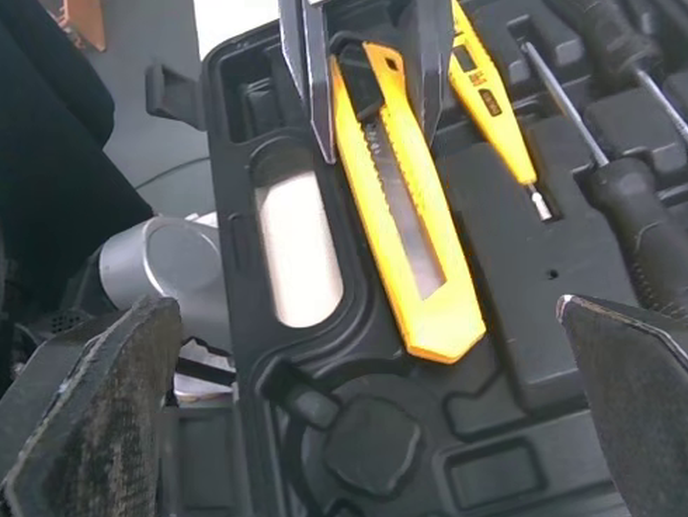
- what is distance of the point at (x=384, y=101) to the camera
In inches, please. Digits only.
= 8.0
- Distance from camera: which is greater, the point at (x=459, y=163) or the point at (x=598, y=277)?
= point at (x=459, y=163)
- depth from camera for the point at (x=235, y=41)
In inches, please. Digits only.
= 10.3
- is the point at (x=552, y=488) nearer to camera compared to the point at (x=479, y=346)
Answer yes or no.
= yes
